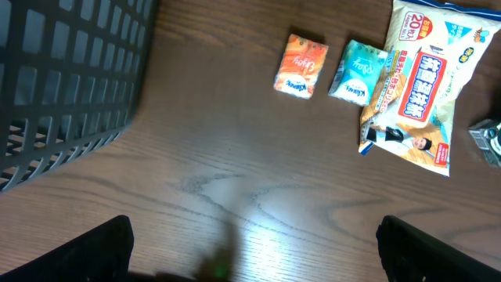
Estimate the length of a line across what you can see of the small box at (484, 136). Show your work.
Actual size ≈ 5.5 cm
Endpoints: (484, 120), (484, 157)
Size in pixels = 157 - 120 = 37 px
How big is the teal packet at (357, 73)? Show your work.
Actual size ≈ 7.4 cm
Endpoints: (347, 100), (368, 45)
Size in pixels = sqrt((368 - 347)^2 + (100 - 45)^2) = 59 px
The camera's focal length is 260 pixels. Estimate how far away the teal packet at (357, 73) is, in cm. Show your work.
Depth = focal length * actual size / size in pixels = 260 * 7.4 / 59 = 32.6 cm
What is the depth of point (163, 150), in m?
0.389
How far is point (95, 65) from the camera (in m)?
0.231
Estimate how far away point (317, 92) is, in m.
0.366
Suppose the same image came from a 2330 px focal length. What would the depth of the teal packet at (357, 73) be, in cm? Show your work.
Depth = focal length * actual size / size in pixels = 2330 * 7.4 / 59 = 292.2 cm
